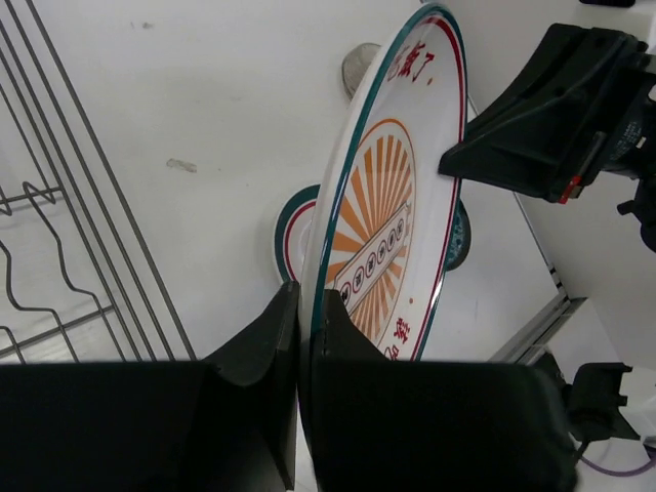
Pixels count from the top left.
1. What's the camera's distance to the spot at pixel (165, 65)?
About 439 millimeters.
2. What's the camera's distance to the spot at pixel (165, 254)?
About 387 millimeters.
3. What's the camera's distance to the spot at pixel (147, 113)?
About 414 millimeters.
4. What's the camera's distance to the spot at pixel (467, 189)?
About 665 millimeters.
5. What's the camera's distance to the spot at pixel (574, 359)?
About 686 millimeters.
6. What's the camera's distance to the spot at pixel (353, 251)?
About 164 millimeters.
